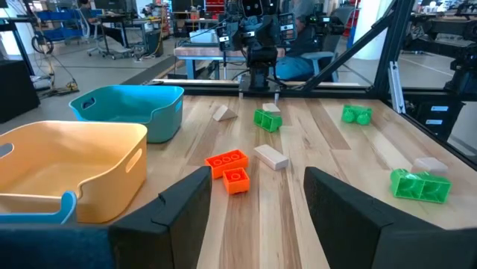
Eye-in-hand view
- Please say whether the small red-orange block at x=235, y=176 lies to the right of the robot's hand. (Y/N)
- N
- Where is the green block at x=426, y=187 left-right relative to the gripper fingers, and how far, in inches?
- The arm's lateral step to align the jaws with the green block at x=426, y=187 is 9.7 in right.
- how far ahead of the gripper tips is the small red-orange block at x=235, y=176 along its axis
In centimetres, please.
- Looking down the gripper's axis, the fingertips are behind the small red-orange block at x=235, y=176 by 22.2 cm.
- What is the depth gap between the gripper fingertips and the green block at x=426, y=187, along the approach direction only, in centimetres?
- Along the gripper's pointing direction, the green block at x=426, y=187 lies ahead of the fingertips by 19.1 cm.
